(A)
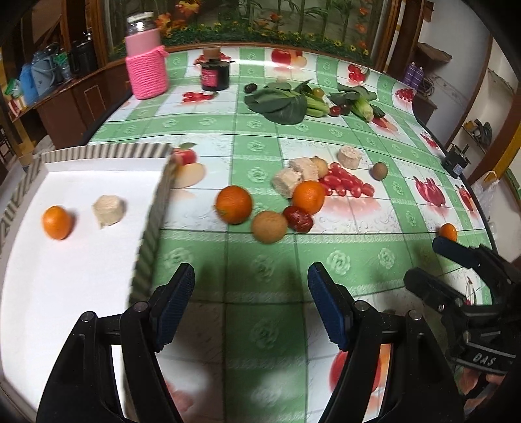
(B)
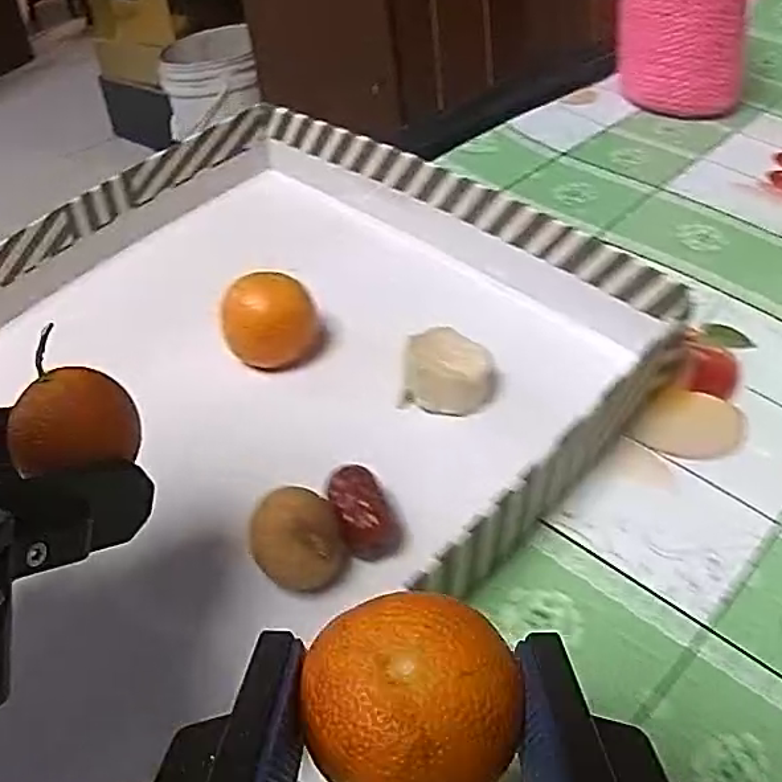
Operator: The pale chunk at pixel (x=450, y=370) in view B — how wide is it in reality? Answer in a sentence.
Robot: It measures about 3 cm.
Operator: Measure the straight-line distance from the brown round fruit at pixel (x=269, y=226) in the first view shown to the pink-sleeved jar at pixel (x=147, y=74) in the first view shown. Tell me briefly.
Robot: 36 cm or so.
